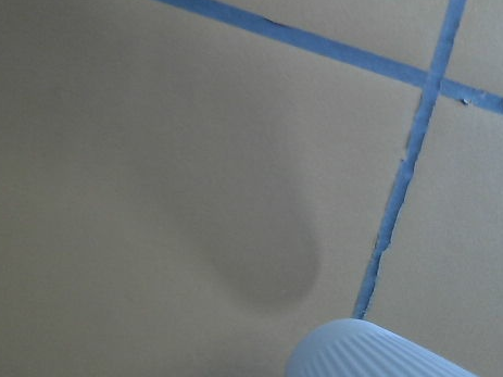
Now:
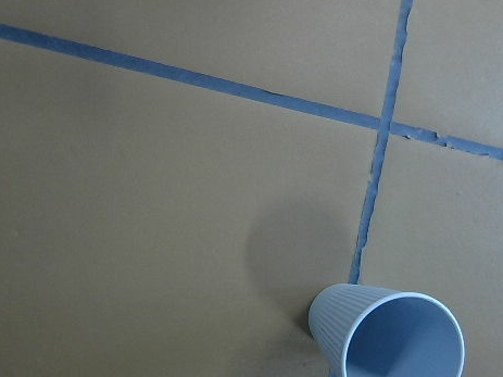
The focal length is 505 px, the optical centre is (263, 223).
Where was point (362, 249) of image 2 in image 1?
[382, 253]
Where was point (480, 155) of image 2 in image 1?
out of view
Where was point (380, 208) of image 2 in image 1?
[414, 198]
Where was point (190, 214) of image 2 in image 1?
[146, 183]
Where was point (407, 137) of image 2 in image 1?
[464, 102]
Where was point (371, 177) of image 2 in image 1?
[405, 154]
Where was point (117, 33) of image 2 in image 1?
out of view
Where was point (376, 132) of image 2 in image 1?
[420, 90]
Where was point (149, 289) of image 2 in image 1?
[82, 279]
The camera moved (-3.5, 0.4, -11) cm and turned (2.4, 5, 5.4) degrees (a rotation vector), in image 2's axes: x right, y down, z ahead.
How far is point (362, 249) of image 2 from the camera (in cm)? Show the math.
Match in image 1: (382, 253)
Lens distortion: small
With the camera's turn undone = (382, 253) rotated by (-2.4, -5, -5.4) degrees = (340, 264)
Parallax in x = 340 − 362 = -22 px
Pixels from centre = 340 − 263 = 77 px
Depth = (focal length × move right − pixels from centre × move ahead) / parallax = (505 × (-3.5) − 77 × (-11)) / (-22) = (-1767.5 − (-847)) / (-22) = -920.5 / (-22) = 41.8 cm
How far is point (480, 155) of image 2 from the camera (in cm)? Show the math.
Match in image 1: out of view, so can't triangulate
Depth ≈ 43.5 cm
